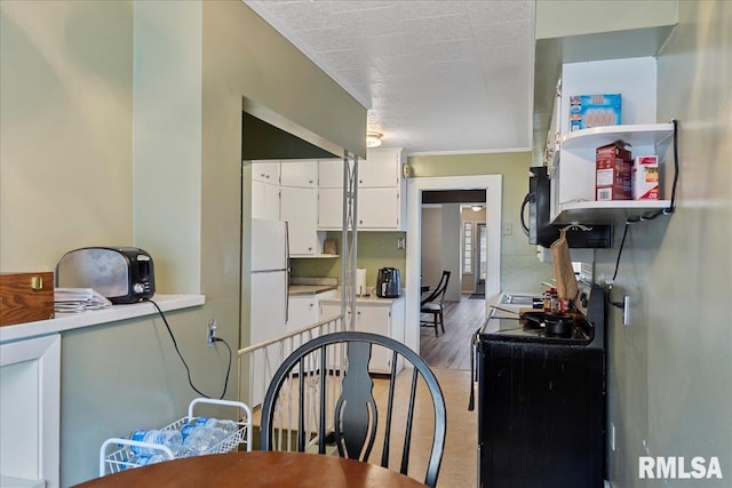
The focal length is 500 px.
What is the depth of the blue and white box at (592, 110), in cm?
184.2
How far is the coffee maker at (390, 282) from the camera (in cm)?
525.4
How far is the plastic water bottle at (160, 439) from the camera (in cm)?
149.9
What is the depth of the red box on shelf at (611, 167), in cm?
168.2
